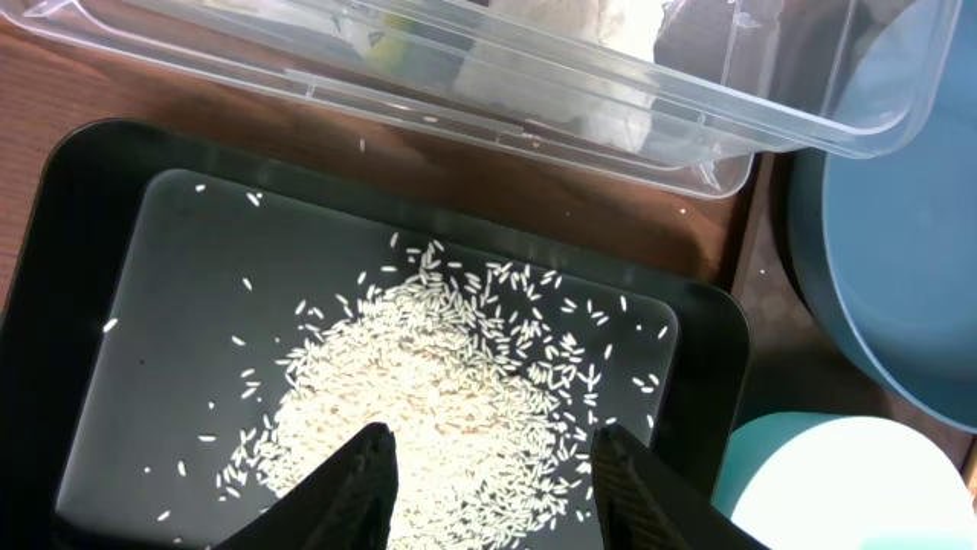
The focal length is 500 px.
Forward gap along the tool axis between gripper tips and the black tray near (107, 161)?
11 centimeters
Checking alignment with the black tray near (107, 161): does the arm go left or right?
Left
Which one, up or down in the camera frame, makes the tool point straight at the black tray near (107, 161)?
Up
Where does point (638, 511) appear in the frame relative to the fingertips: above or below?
Below
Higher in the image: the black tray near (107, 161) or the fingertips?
The black tray near (107, 161)
